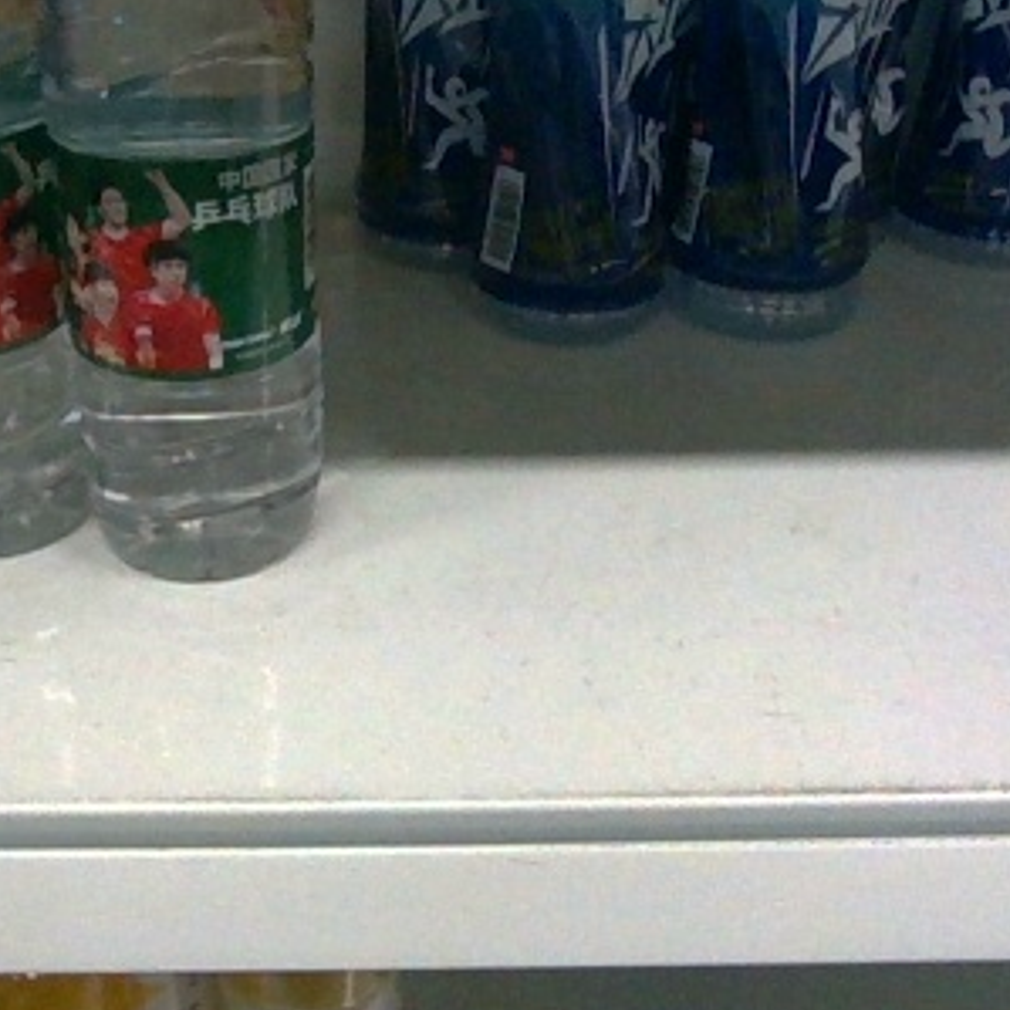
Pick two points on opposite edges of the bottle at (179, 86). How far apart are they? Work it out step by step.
Actual size ~ 5.8 cm
Edge pixels: (49, 91), (309, 82)
Size in pixels = sqrt((309 - 49)**2 + (91 - 82)**2) = 260 px
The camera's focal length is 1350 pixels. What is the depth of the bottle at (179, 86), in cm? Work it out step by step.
Distance from the camera = focal length * actual size / size in pixels = 1350 * 5.8 / 260 = 30.1 cm
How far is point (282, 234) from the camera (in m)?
0.313
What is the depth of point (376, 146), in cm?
51.8
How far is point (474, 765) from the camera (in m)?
0.299
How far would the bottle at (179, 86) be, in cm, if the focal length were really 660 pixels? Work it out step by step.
Distance from the camera = focal length * actual size / size in pixels = 660 * 5.8 / 260 = 14.7 cm
